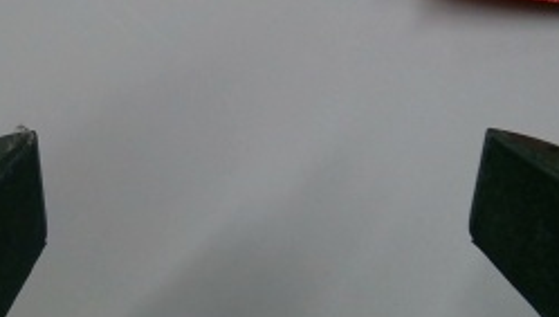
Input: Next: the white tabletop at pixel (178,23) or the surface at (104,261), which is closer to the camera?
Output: Looks like the surface at (104,261).
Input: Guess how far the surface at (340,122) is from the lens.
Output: 0.17 m.
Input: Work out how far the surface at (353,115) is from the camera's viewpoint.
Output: It's about 0.17 m away.
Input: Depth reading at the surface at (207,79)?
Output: The surface at (207,79) sits about 0.18 m away.
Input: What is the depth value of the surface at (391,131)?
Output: Roughly 0.17 m.
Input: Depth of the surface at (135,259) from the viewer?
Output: 0.15 m from the camera.
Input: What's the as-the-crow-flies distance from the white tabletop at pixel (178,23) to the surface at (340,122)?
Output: roughly 0.08 m
